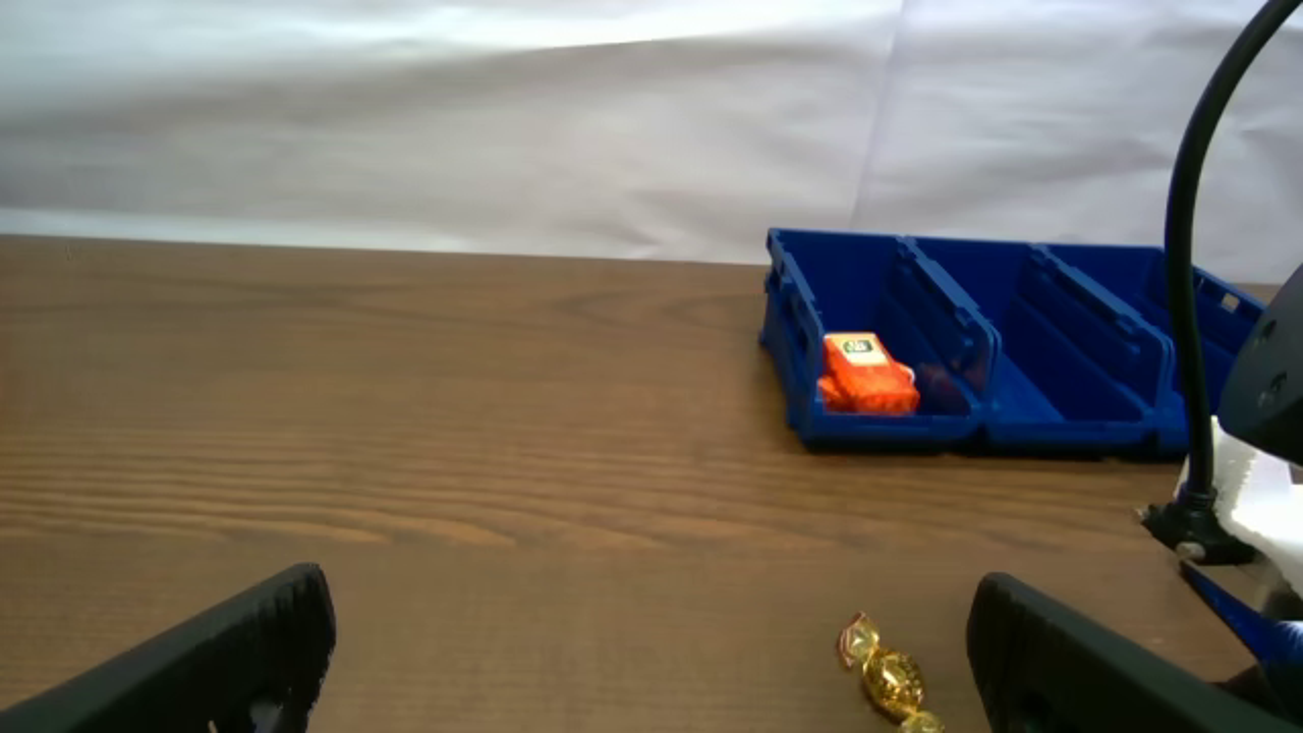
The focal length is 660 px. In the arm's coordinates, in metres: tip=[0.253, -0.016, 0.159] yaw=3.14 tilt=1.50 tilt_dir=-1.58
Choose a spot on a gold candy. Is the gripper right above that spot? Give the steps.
Gold candy: at (884, 668)
Spot straight below the gripper: below the image
Error right in the image ≈ 0.103 m
Error up in the image ≈ 0.105 m
Image right, in the arm's axes = (cos(yaw), sin(yaw)) = (cos(3.14), sin(3.14)) = (-1.000, 0.002)
Image up, in the arm's axes = (-sin(yaw), cos(yaw)) = (-0.002, -1.000)
Move = error right × image right + error up × image up = 0.103 × (-1.000, 0.002) + 0.105 × (-0.002, -1.000) = (-0.103, -0.105) m
New position = tip + move = (0.253, -0.016) + (-0.103, -0.105) = (0.150, -0.121) m
Length of the move = √((-0.103)² + (-0.105)²) = 0.147 m
Lined up (within 0.02 m)? 0.147 ≥ 0.02, so no
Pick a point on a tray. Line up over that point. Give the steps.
Tray: at (978, 387)
Spot straight below the gripper: below the image
Error right in the image ≈ 0.178 m
Error up in the image ≈ 0.248 m
Image right, in the arm's axes = (cos(yaw), sin(yaw)) = (cos(3.14), sin(3.14)) = (-1.000, 0.002)
Image up, in the arm's axes = (-sin(yaw), cos(yaw)) = (-0.002, -1.000)
Move = error right × image right + error up × image up = 0.178 × (-1.000, 0.002) + 0.248 × (-0.002, -1.000) = (-0.178, -0.248) m
New position = tip + move = (0.253, -0.016) + (-0.178, -0.248) = (0.075, -0.264) m
Length of the move = √((-0.178)² + (-0.248)²) = 0.305 m
Lined up before the move (within 0.02 m)? 0.305 ≥ 0.02, so no
